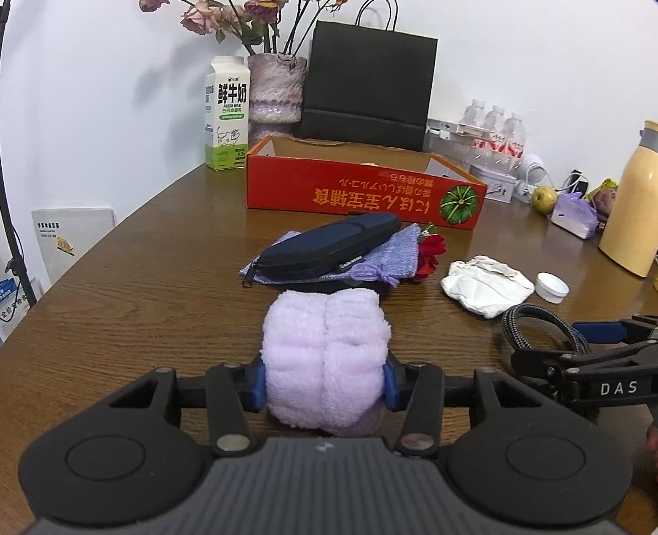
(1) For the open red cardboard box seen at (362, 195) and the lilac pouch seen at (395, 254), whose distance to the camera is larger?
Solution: the open red cardboard box
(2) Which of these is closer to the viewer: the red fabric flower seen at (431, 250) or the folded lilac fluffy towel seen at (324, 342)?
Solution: the folded lilac fluffy towel
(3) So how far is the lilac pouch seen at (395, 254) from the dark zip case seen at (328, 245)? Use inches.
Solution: 2.1 in
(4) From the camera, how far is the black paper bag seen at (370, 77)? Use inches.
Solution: 21.6 in
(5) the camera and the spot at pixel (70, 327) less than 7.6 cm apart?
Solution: no
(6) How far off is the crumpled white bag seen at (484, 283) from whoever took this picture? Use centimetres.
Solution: 27.1 cm
